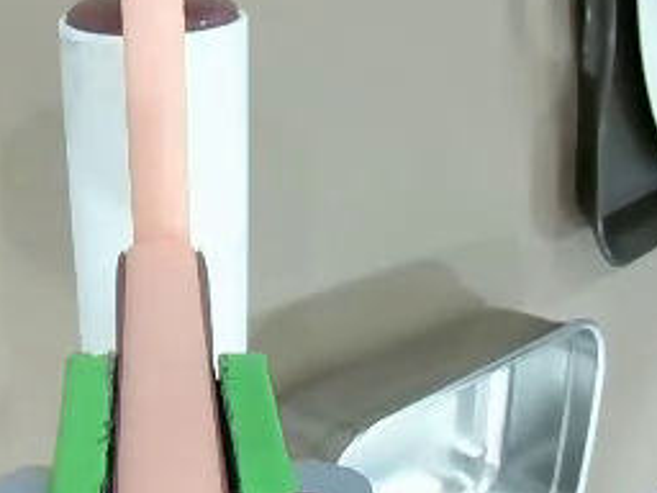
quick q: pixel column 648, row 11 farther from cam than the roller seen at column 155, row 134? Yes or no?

Yes

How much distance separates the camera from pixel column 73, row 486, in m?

Approximately 0.114 m

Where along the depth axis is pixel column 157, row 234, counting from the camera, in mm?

Approximately 164 mm

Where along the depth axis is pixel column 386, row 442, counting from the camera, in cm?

Approximately 42.6 cm

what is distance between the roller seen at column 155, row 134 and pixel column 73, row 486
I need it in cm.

Approximately 7.0 cm

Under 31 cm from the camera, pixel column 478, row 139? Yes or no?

No

